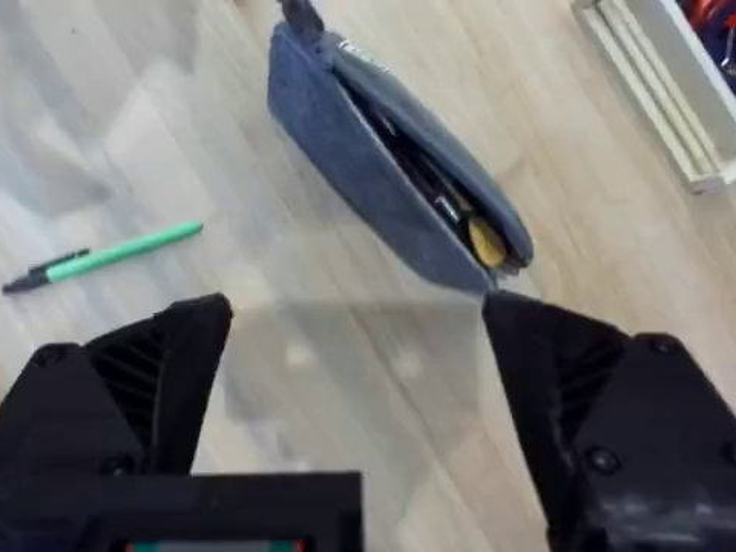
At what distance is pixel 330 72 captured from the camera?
33.4 cm

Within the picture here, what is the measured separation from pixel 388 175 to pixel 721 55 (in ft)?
0.974

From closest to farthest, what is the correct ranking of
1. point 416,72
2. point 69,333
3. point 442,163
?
point 442,163, point 69,333, point 416,72

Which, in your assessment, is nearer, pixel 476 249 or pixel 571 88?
pixel 476 249

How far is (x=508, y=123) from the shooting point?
44.6 cm

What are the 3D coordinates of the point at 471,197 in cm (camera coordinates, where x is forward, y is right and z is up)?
(40.7, 7.4, 5.7)

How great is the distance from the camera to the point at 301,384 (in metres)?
0.425

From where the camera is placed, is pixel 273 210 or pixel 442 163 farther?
pixel 273 210

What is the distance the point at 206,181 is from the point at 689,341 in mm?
407

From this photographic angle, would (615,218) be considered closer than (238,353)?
No

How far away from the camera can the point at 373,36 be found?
0.432m

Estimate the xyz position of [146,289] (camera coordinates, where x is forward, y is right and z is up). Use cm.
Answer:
(40.9, -16.3, -1.0)

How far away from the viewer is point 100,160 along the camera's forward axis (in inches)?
15.95

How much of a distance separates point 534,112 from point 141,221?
0.315 meters

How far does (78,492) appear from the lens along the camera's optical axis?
0.328 ft

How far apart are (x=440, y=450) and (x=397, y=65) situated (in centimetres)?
30.1

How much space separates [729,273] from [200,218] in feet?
1.409

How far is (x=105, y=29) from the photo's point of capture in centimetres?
40.6

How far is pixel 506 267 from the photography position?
0.415 m

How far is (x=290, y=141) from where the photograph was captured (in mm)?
423

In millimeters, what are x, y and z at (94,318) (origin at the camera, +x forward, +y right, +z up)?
(405, -200, -31)

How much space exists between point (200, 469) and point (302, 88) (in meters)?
0.284

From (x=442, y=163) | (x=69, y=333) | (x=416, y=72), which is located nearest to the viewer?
(x=442, y=163)
